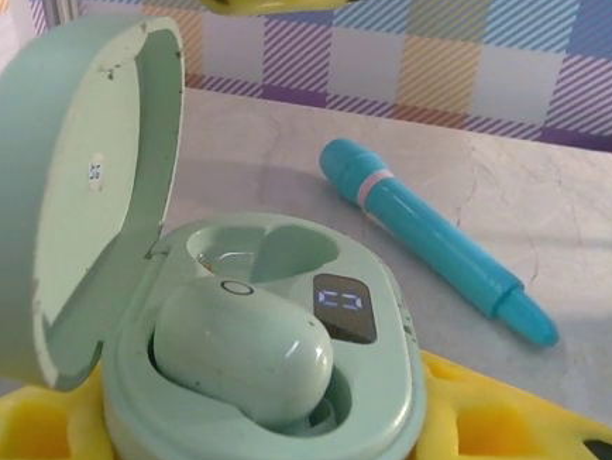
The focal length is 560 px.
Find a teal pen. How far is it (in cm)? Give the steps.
Pixel: (356, 170)
Opposite edges: (326, 147), (556, 341)
Apparent size = sqrt((556 - 326)^2 + (341 - 147)^2) = 301 px
True size: about 23.3 cm
Distance = focal length * true size / apparent size = 560 * 23.3 / 301 = 43.3 cm
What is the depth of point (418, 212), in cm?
41.7
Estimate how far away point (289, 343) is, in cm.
6.2
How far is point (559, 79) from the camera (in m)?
0.62
